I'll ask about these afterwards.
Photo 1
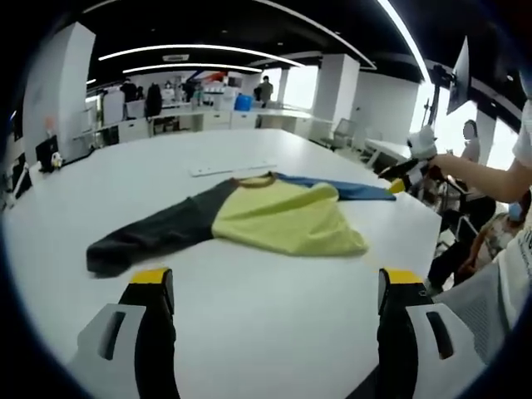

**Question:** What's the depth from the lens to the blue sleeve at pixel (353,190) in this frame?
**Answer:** About 506 mm

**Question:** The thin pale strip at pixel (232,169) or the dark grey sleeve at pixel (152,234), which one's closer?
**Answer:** The dark grey sleeve

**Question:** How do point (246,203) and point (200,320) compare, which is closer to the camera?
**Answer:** Point (200,320)

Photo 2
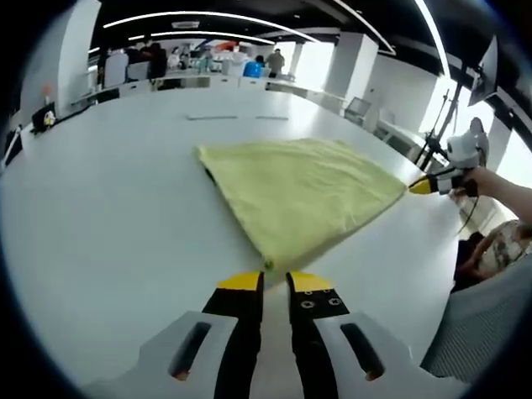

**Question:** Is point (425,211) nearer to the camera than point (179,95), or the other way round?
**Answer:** Point (425,211)

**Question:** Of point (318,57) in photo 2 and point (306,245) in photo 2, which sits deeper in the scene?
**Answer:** Point (318,57) in photo 2

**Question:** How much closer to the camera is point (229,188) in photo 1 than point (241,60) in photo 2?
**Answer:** 1450 mm

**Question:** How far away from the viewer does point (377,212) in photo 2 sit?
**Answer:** About 220 mm

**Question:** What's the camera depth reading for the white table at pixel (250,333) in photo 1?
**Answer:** About 165 mm

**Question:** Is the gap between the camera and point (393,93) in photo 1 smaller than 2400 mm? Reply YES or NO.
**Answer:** NO

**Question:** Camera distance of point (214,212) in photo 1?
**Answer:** About 340 mm

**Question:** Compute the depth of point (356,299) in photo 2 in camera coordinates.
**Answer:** About 121 mm

